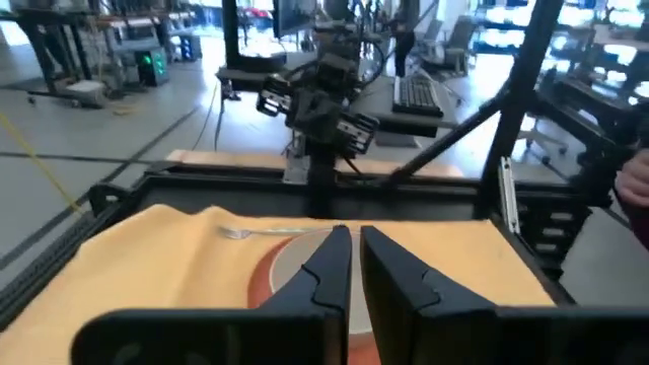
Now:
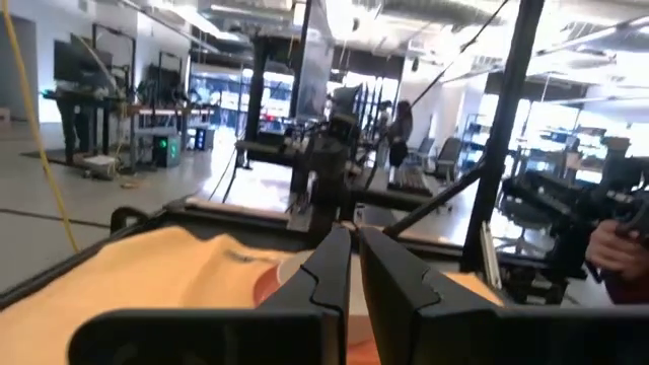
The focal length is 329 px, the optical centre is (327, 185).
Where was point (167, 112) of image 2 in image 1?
[142, 21]
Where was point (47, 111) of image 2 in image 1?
[12, 33]
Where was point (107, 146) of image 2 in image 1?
[88, 67]
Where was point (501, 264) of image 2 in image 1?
[519, 199]
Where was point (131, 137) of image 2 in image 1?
[110, 55]
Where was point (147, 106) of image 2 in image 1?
[118, 17]
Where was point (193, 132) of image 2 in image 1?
[177, 40]
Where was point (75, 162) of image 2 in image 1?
[59, 92]
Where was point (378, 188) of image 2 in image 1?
[382, 110]
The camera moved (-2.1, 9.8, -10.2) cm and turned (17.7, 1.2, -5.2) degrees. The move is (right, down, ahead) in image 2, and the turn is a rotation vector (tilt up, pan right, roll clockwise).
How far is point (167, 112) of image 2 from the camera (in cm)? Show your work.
In image 1: (142, 21)
Lens distortion: small
Without the rotation = (142, 21) rotated by (-17.7, -1.2, 5.2) degrees = (162, 119)
Disparity in y = 119 - 112 = 7 px, too small to triangulate
Depth by eye ≈ 504.3 cm
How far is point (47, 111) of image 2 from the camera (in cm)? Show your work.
In image 1: (12, 33)
Lens distortion: small
Without the rotation = (12, 33) rotated by (-17.7, -1.2, 5.2) degrees = (40, 117)
Disparity in x = 40 - 47 = -7 px, too small to triangulate
Depth by eye ≈ 461.0 cm
